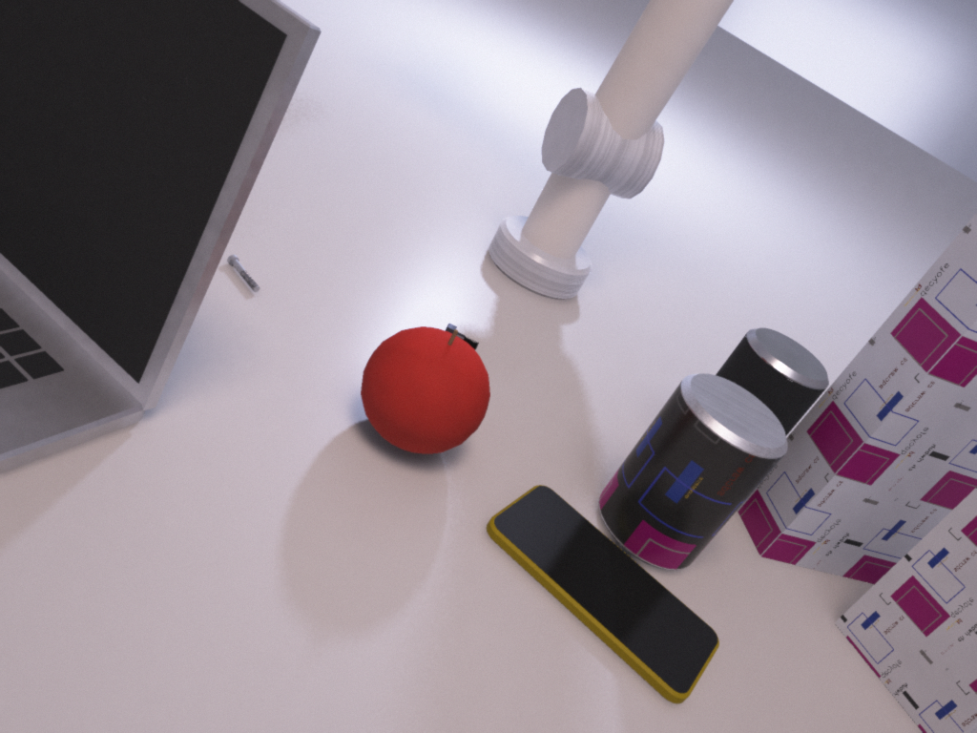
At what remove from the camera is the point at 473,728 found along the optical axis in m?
0.371

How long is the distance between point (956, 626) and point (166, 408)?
0.481 meters

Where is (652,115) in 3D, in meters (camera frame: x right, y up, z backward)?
(0.139, 0.213, -0.695)

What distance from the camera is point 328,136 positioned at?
852 millimetres

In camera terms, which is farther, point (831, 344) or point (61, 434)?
point (831, 344)

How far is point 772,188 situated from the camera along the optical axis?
167.9 centimetres

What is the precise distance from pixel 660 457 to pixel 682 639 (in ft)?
0.344

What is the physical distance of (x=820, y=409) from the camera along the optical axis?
569 millimetres

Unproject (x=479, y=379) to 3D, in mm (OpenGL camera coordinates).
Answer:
(-5, -8, -480)

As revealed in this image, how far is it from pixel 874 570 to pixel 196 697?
495 millimetres

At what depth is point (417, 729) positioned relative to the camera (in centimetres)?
35.8

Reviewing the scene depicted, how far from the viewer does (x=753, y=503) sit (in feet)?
1.984

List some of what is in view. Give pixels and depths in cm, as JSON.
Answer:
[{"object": "phone", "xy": [607, 591], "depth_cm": 47.1}]

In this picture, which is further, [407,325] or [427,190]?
[427,190]

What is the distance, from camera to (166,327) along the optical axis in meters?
0.406

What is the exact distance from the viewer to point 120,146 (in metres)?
0.401

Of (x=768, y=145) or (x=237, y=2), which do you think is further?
(x=768, y=145)

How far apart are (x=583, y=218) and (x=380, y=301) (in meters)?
0.223
